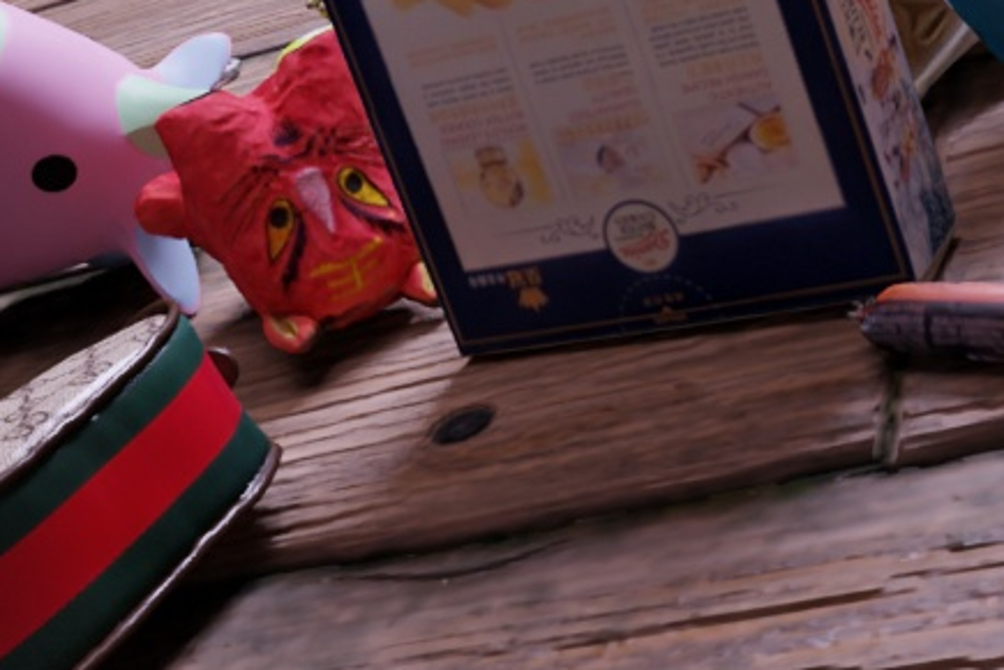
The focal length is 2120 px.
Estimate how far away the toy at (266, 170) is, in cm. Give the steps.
Opposite edges: (205, 94), (305, 350)
Physical span ≈ 8.9 cm
Apparent span = sqrt((305 - 205)^2 + (350 - 94)^2) = 275 px
Depth = focal length * physical span / apparent span = 2120 * 8.9 / 275 = 68.6 cm
